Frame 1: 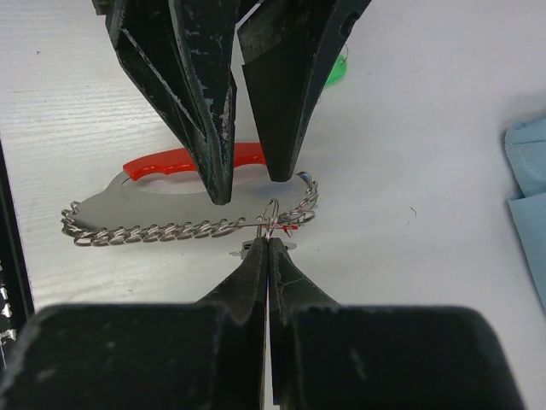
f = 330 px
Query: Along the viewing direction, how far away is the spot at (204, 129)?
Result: about 13 centimeters
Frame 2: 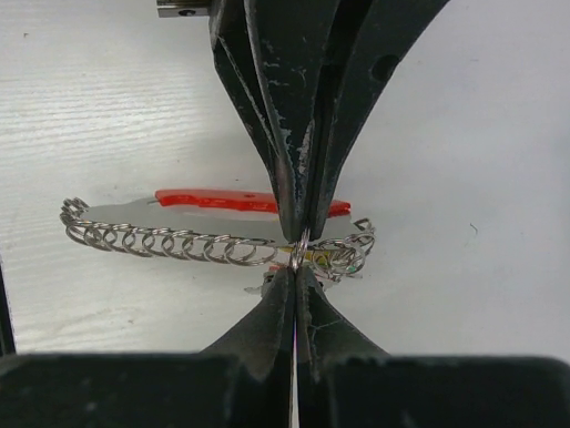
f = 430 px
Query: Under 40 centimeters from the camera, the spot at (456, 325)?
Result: yes
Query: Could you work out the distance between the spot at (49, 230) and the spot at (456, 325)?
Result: about 27 centimeters
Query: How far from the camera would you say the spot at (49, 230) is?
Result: about 26 centimeters
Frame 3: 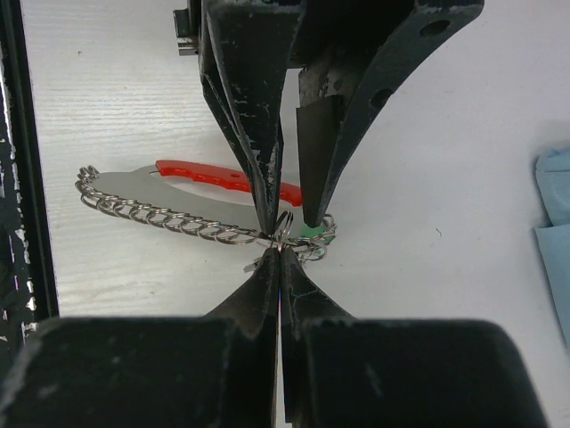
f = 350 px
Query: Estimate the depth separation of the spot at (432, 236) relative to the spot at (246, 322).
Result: about 23 centimeters
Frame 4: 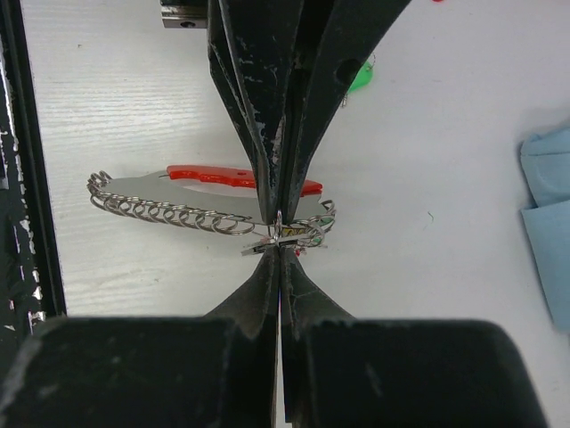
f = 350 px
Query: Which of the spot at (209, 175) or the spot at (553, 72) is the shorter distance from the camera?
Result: the spot at (209, 175)
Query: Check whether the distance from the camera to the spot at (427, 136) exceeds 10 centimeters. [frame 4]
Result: yes
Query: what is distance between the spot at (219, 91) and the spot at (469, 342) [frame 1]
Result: about 10 centimeters
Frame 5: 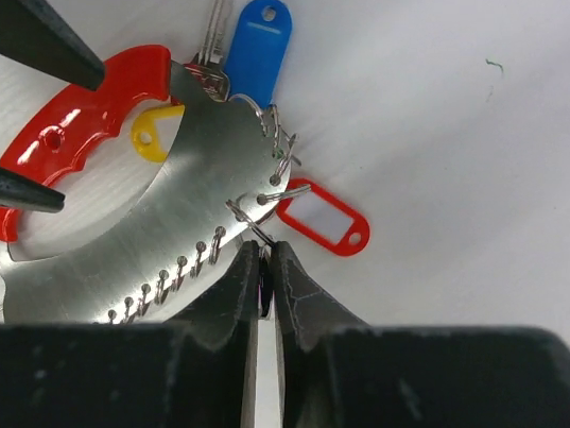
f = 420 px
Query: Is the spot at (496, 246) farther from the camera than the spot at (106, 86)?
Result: yes
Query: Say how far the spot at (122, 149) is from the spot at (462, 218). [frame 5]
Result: about 16 centimeters
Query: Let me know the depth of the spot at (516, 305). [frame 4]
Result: about 34 centimeters
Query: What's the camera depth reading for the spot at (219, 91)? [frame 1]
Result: about 11 centimeters
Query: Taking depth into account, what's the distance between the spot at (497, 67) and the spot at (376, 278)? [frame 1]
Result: about 23 centimeters
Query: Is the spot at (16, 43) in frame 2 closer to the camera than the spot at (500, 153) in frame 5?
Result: no
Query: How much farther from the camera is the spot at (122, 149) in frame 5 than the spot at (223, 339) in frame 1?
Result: 14 centimeters
